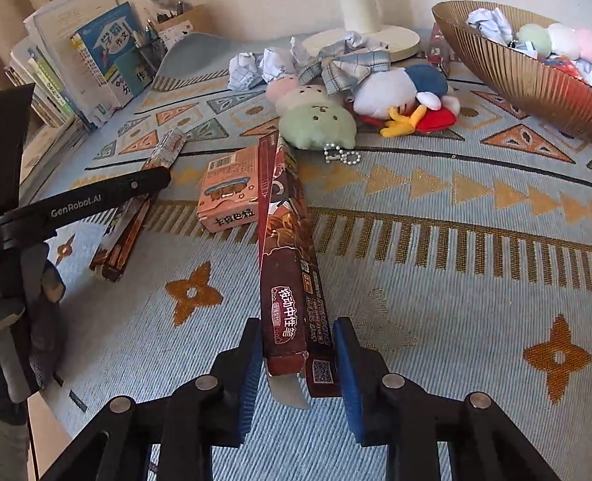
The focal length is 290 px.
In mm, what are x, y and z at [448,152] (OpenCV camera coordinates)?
(104, -61, 173)

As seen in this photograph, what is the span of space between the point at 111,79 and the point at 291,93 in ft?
1.51

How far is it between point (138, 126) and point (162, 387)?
14.66 inches

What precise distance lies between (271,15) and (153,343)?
501 mm

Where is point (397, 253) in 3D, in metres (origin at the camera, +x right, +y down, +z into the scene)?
(0.052, 0.006, 0.142)

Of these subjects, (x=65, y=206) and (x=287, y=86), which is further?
(x=287, y=86)

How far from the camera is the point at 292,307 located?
109 mm

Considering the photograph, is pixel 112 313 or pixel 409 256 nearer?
pixel 409 256

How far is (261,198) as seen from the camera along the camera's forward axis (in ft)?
0.52

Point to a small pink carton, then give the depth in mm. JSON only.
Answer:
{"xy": [228, 191], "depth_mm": 171}

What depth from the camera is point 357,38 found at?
0.693 ft

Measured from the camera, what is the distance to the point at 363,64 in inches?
7.31

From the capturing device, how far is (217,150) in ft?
0.80

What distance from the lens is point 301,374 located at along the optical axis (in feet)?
0.30

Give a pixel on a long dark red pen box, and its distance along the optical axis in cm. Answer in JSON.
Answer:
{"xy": [287, 248], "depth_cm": 12.7}

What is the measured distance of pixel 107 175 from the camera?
0.971 ft

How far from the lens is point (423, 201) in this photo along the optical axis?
0.512 ft

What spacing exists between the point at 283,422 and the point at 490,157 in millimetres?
203

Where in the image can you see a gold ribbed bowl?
[541,84]

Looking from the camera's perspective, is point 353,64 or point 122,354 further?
point 353,64
